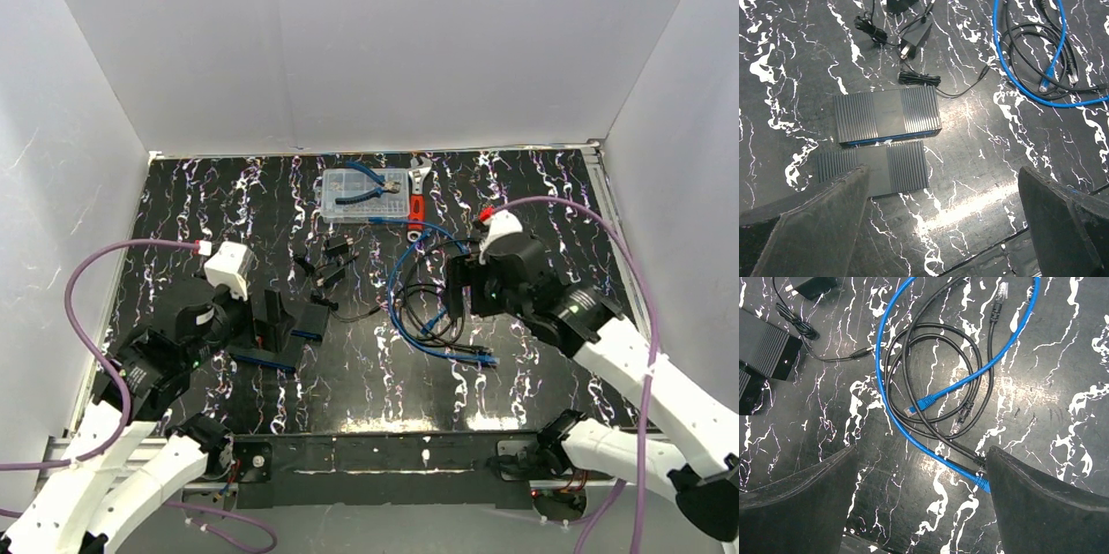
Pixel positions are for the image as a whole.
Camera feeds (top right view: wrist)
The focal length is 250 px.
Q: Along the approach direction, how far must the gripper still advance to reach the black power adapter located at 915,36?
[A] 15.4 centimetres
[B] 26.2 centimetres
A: [B] 26.2 centimetres
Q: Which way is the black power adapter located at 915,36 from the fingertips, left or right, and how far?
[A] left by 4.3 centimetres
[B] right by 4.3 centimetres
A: [A] left by 4.3 centimetres
